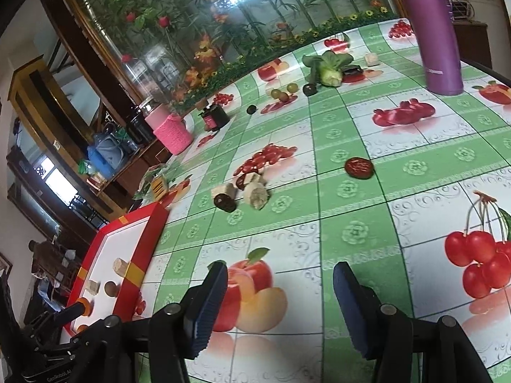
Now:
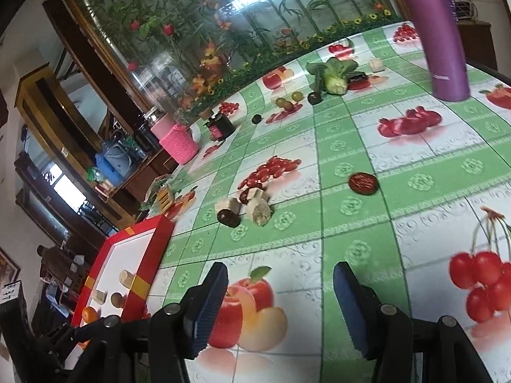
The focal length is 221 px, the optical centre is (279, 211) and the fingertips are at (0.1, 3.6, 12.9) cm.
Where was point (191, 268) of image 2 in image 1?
[187, 253]
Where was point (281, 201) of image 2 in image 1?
[278, 186]
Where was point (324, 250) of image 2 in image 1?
[321, 230]
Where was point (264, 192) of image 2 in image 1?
[261, 177]
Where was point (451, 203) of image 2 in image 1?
[445, 187]
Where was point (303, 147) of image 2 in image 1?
[298, 135]
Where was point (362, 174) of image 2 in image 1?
[358, 159]
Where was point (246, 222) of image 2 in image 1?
[243, 206]
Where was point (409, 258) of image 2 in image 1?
[406, 237]
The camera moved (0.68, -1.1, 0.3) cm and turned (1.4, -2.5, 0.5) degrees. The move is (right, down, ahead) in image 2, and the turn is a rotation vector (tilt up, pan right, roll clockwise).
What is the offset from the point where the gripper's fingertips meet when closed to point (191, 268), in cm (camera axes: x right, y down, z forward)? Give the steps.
Match in image 1: (187, 253)
Lens distortion: small
Corrected for the turn = (187, 253) rotated by (-1.4, 2.5, -0.5) degrees = (198, 259)
Disparity in y = 259 − 268 = -9 px, too small to triangulate
Estimated depth ≈ 24.1 cm
Right of the camera ≈ -10.4 cm
Down from the camera ≈ 6.8 cm
From the fingertips = (right, down, depth) − fingertips = (-10.4, 6.8, 24.1) − (0.1, 3.6, 12.9) = (-10.5, 3.2, 11.2) cm
Is that point where the fingertips would close? no
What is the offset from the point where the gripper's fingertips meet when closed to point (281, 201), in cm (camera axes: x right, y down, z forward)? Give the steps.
Match in image 1: (278, 186)
Lens distortion: small
Corrected for the turn = (278, 186) rotated by (-1.4, 2.5, -0.5) degrees = (287, 191)
Disparity in y = 191 − 201 = -10 px
Pixels from centre = 191 − 211 = -20 px
Depth = (focal length × move down − pixels from centre × move ahead) / disparity = (221 × (-1.1) − (-20) × 0.3) / (-10) = (-243.1 − (-6)) / (-10) = -237.1 / (-10) = 23.7 cm
Right of the camera = (x − centre x) × depth / focal length = (281 − 279) × 23.7 / 221 = 0.2 cm
Down from the camera = (y − centre y) × depth / focal length = (201 − 211) × 23.7 / 221 = -1.1 cm
From the fingertips = (right, down, depth) − fingertips = (0.2, -1.1, 23.7) − (0.1, 3.6, 12.9) = (0.1, -4.7, 10.8) cm
Is that point where the fingertips would close? no
